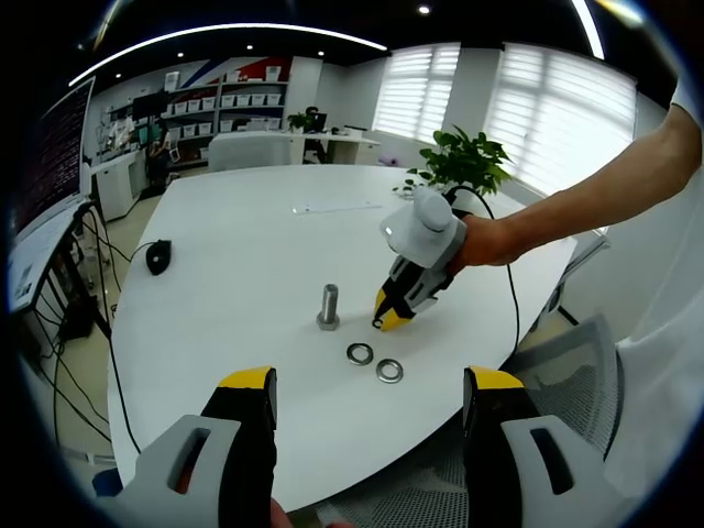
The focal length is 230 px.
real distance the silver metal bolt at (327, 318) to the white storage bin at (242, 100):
498.9 cm
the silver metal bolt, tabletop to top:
6.7 cm
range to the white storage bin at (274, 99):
349.1 cm
